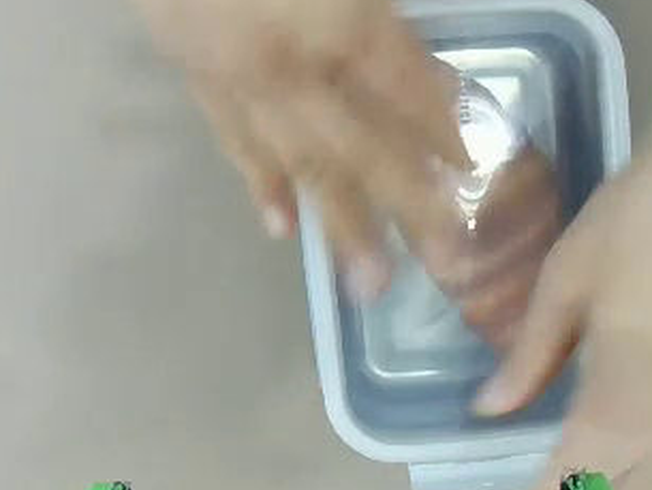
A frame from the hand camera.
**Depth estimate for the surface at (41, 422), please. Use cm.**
39.6 cm

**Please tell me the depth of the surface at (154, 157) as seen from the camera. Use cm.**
36.8 cm

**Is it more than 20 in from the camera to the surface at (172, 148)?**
no

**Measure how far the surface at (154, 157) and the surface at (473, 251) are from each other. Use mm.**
158 mm

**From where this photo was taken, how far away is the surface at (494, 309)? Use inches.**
13.3 in

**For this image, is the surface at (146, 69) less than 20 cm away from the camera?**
no

